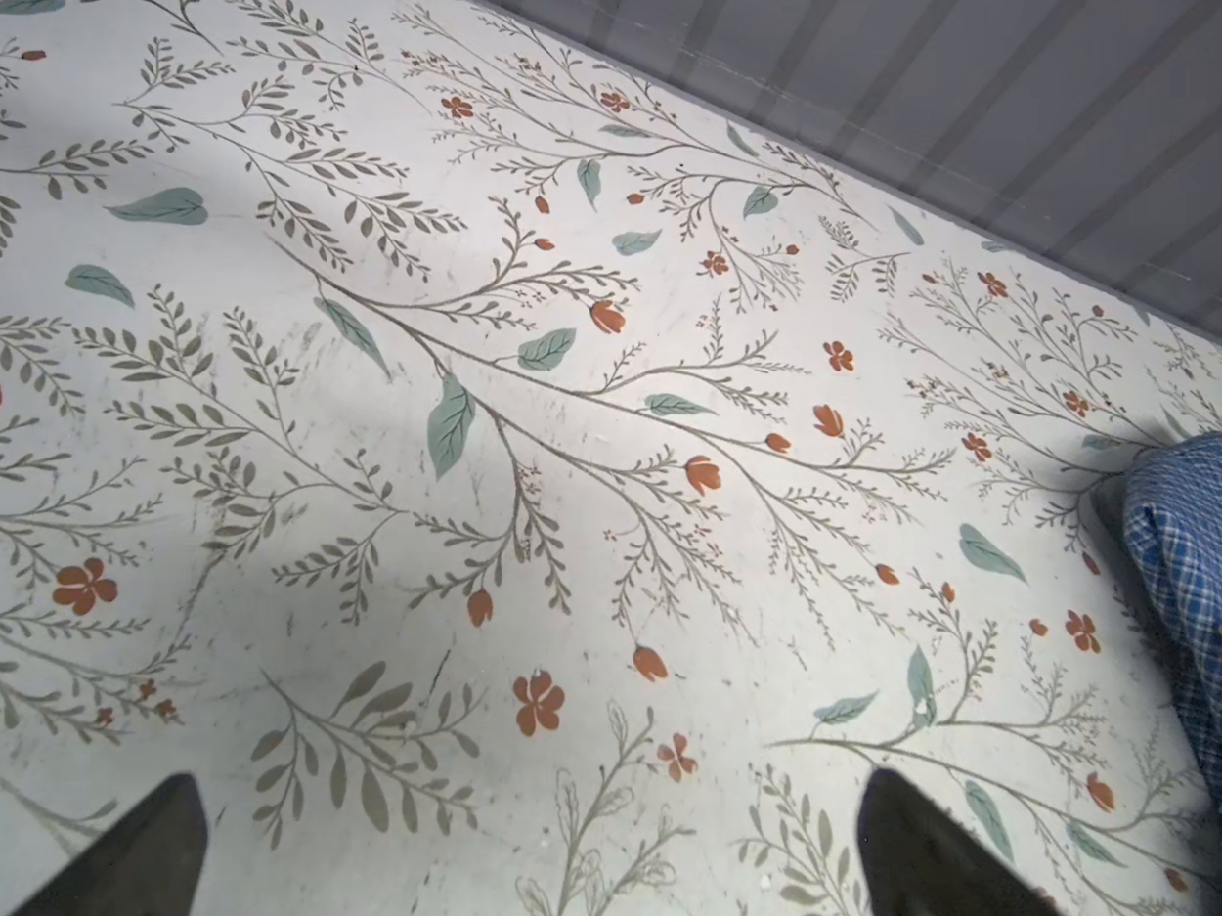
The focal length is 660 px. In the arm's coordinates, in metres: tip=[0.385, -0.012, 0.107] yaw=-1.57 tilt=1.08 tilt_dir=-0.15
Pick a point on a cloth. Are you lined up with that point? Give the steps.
Cloth: pixel (1216, 538)
Where the gripper would land, going straight down: (426, 858)
Error right in the image ≈ 0.302 m
Error up in the image ≈ 0.102 m
Image right, in the arm's axes = (cos(yaw), sin(yaw)) = (cos(-1.57), sin(-1.57)) = (0.001, -1.000)
Image up, in the arm's axes = (-sin(yaw), cos(yaw)) = (1.000, 0.001)
Move = error right · image right + error up · image up = 0.302 · (0.001, -1.000) + 0.102 · (1.000, 0.001) = (0.102, -0.302) m
Target = tip + move = (0.385, -0.012) + (0.102, -0.302) = (0.487, -0.314) m
Length of the move = √(0.102² + (-0.302)²) = 0.319 m
Lined up (within 0.02 m)? 0.319 ≥ 0.02, so no
